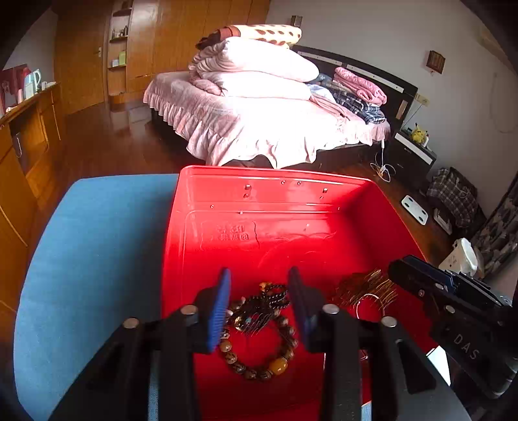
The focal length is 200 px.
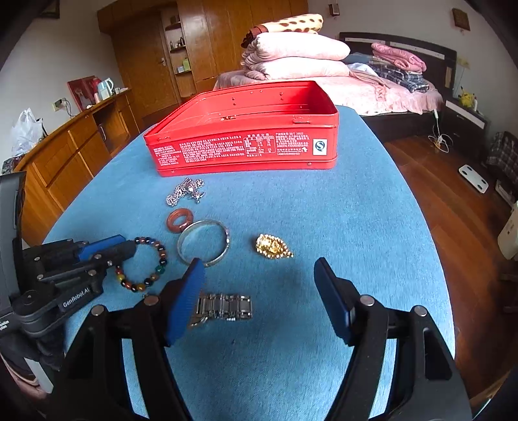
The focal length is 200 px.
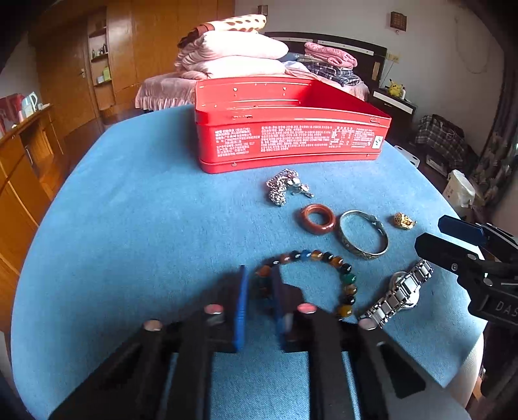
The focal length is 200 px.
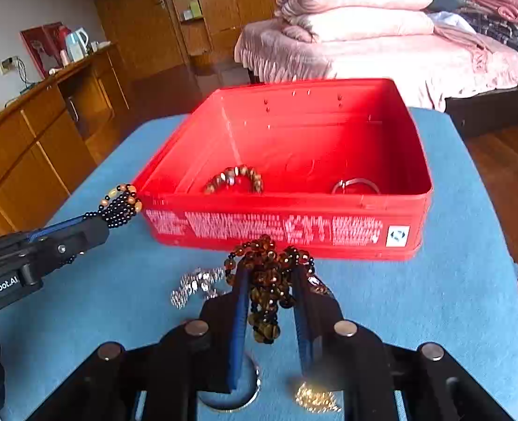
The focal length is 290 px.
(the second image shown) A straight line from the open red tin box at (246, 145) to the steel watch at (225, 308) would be 6.6 inches long.
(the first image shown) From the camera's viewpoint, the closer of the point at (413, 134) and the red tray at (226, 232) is the red tray at (226, 232).
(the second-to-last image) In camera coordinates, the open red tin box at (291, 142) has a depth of 7.7 inches.
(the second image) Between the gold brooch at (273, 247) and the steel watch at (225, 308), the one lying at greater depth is the gold brooch.
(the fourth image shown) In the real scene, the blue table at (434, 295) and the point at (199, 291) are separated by 7.3 inches, point to point.
